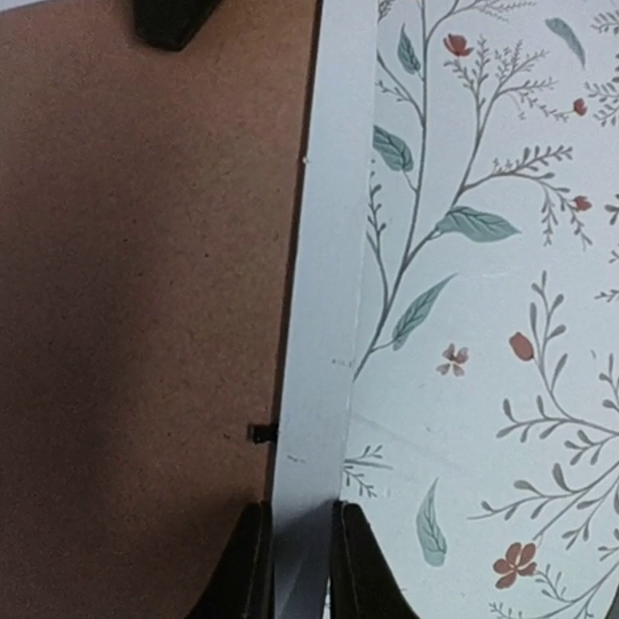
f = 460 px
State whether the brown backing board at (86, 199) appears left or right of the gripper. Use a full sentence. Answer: Measured against the claw, the brown backing board at (86, 199) lies left.
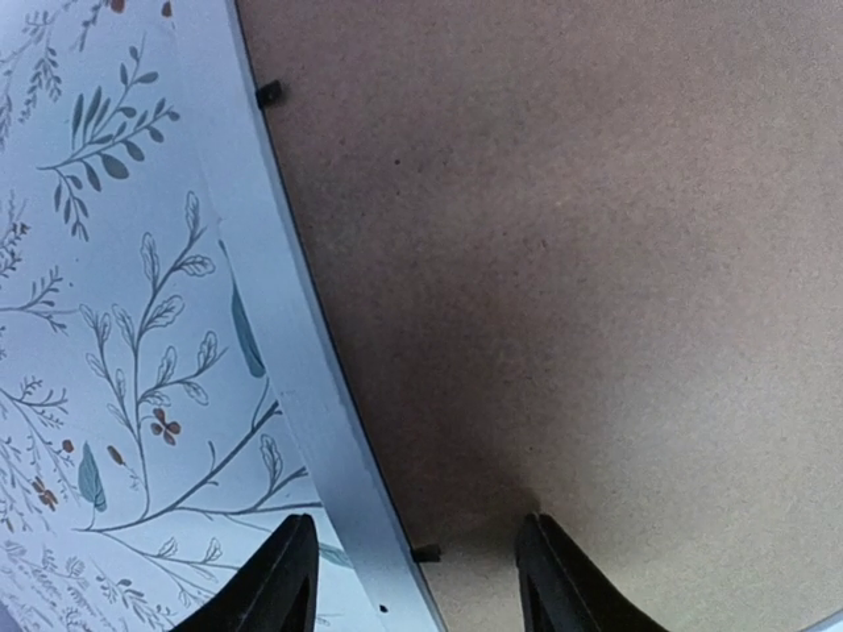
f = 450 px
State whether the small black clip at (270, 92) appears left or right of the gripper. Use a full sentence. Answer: Measured against the claw, the small black clip at (270, 92) lies left.
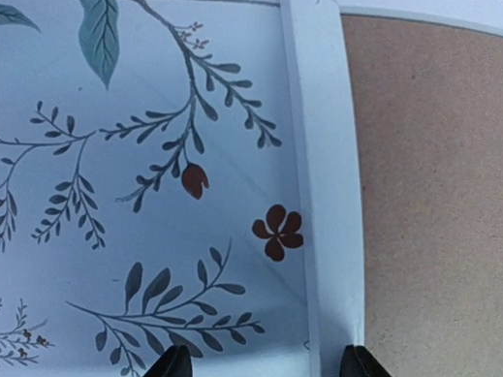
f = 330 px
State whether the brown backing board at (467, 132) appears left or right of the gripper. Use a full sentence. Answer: Measured against the claw, the brown backing board at (467, 132) lies right.
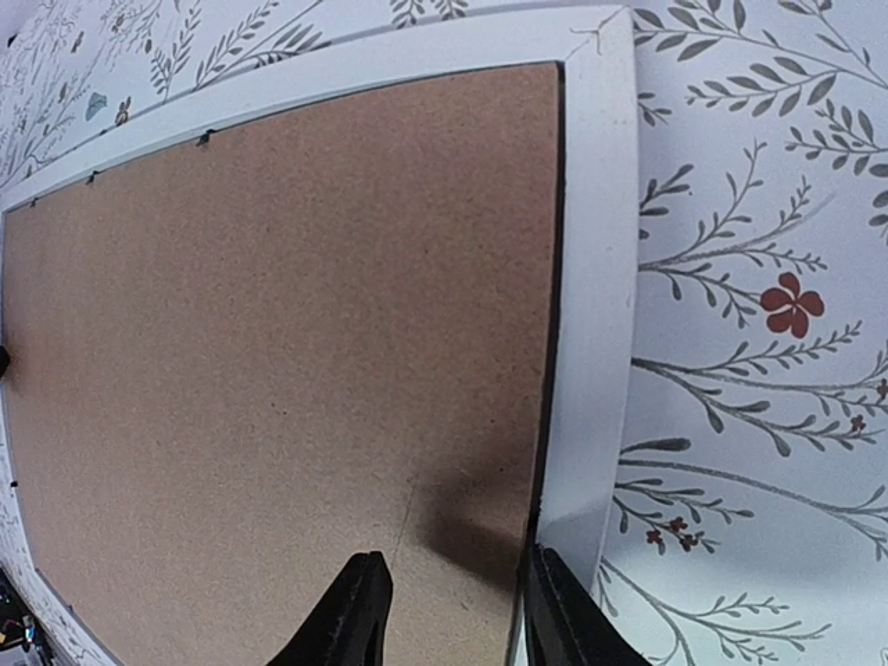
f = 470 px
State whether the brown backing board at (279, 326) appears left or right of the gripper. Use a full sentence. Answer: Measured against the claw, the brown backing board at (279, 326) lies left.
